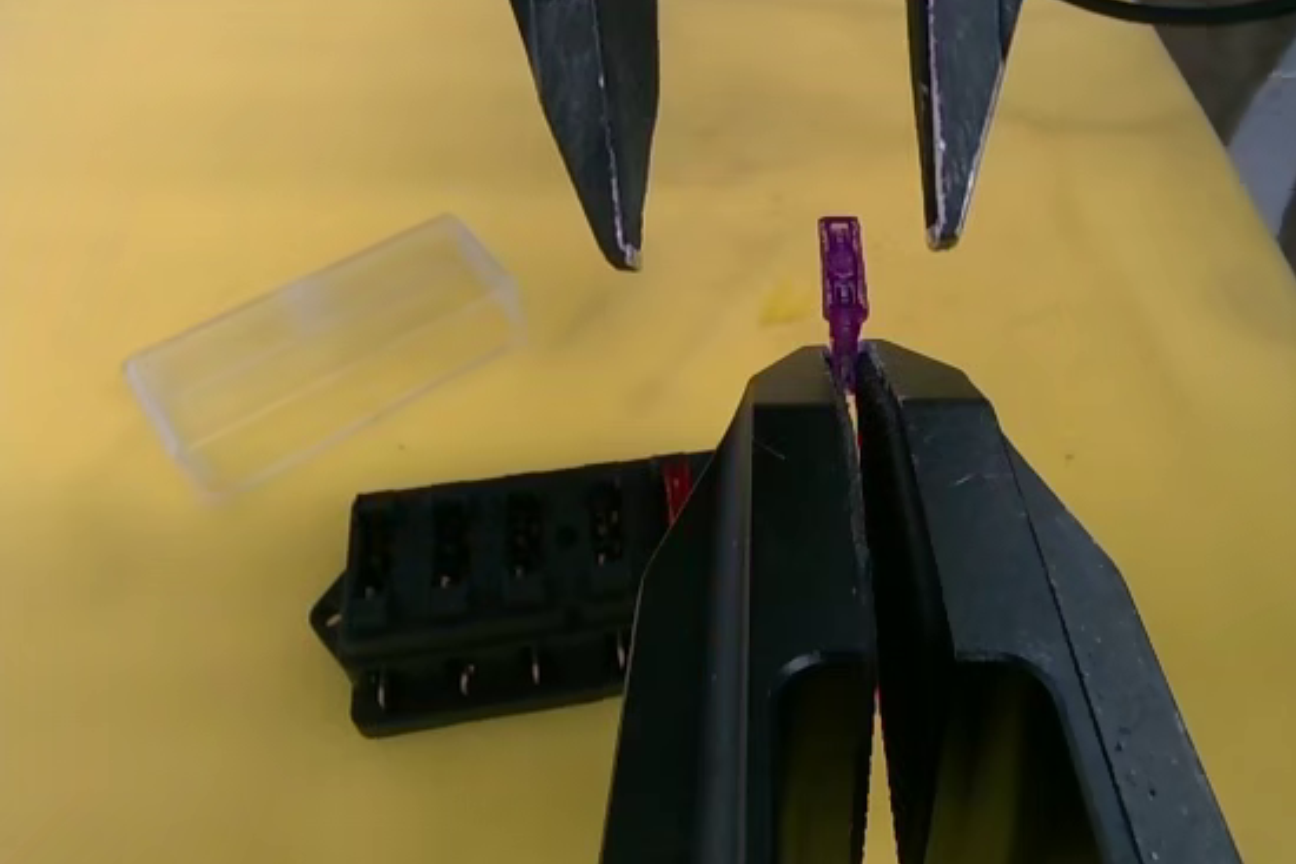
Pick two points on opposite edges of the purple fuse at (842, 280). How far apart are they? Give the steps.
Physical size ≈ 1.8 cm
Edge pixels: (838, 218), (852, 394)
Size in pixels = √((852 - 838)² + (394 - 218)²) = 177 px
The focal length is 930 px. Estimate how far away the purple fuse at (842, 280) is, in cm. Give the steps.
Depth = focal length · physical size / size in pixels = 930 · 1.8 / 177 = 9.5 cm
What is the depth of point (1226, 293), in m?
0.29
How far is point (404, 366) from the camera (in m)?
0.25
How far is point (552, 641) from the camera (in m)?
0.19
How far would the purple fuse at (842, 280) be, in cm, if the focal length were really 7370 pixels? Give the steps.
Depth = focal length · physical size / size in pixels = 7370 · 1.8 / 177 = 74.9 cm
